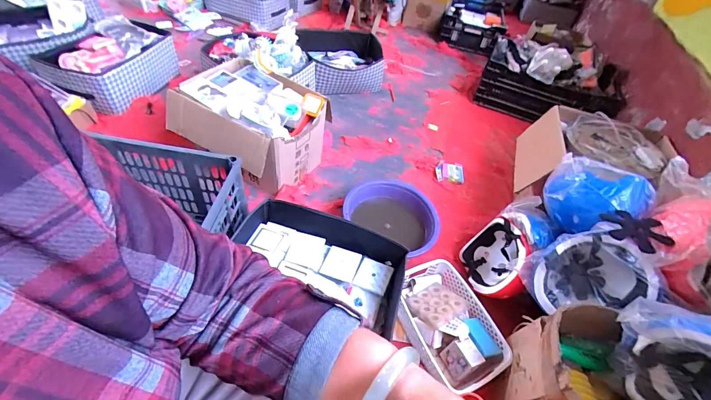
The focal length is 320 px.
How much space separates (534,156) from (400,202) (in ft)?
1.60

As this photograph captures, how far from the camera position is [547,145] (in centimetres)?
106.5

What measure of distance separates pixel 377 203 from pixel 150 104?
1130mm

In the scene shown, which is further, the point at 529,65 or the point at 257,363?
the point at 529,65

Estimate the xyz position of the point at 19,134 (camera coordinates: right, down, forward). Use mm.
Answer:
(-162, -31, 155)

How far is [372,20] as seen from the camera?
211.6 centimetres

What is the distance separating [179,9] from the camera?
86.90 inches

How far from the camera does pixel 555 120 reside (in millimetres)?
1062

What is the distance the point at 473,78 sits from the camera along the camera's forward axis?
6.334 ft

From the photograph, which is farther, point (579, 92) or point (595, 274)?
point (579, 92)

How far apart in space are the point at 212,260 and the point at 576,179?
2.732ft

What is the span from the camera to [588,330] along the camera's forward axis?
2.405ft

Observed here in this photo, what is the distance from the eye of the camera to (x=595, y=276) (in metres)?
0.80

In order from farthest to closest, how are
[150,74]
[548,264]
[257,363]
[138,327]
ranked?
[150,74]
[548,264]
[257,363]
[138,327]

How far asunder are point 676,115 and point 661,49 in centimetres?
38.9

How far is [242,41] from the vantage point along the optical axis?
1575 mm

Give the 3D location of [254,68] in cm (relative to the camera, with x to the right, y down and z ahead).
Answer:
(-35.2, -46.0, 112.4)

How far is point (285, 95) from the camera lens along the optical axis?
1071 mm

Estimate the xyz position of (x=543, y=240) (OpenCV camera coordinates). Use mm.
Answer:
(488, 104, 839)

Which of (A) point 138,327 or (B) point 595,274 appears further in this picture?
(B) point 595,274

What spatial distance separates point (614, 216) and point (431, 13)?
6.433 feet

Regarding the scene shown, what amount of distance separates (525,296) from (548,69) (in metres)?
1.09

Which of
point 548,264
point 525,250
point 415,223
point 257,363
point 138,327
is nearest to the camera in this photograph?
point 138,327
